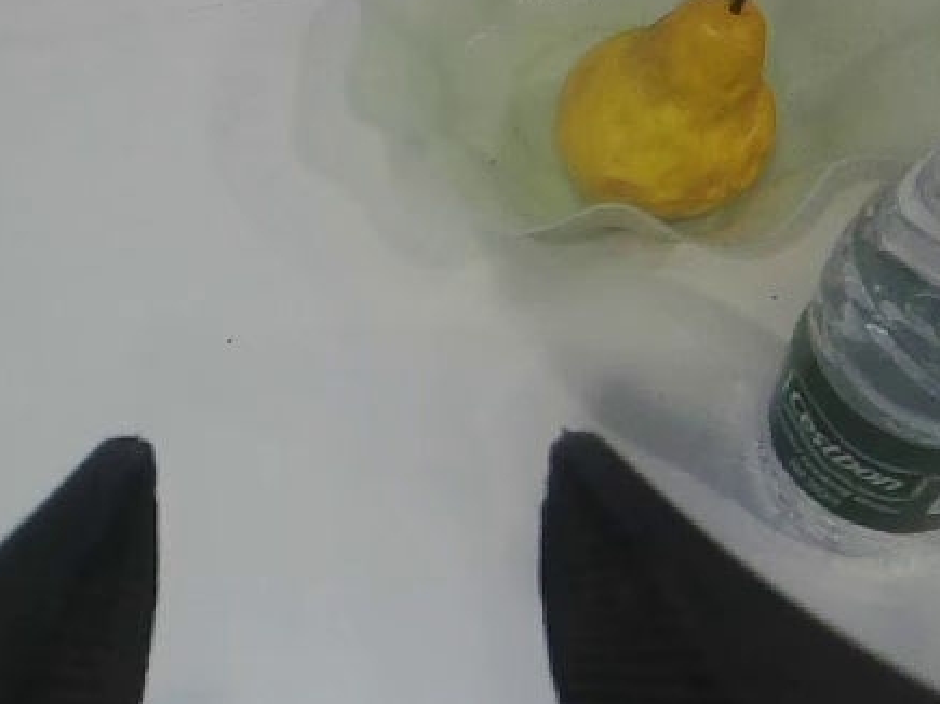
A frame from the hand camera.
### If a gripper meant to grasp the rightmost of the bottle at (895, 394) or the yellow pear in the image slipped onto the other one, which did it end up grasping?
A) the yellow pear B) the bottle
A

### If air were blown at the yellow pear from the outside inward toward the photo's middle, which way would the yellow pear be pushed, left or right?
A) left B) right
A

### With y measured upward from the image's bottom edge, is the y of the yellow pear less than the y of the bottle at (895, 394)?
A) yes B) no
B

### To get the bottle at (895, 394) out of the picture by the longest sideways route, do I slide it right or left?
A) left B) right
A

